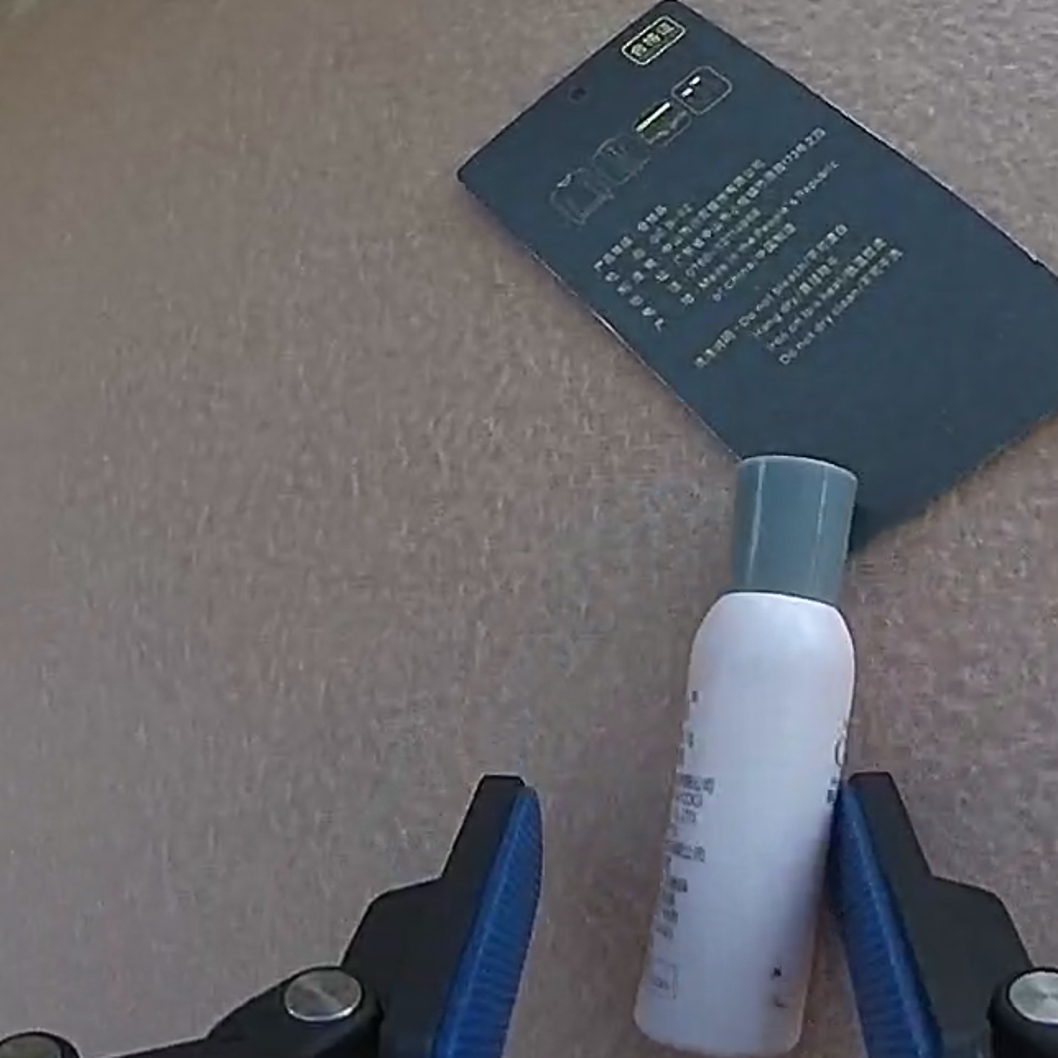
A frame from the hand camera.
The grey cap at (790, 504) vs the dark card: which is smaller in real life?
The grey cap
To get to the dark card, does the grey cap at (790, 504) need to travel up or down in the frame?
Up
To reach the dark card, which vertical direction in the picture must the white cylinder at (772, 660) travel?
Up
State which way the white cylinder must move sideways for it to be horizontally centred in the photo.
Left
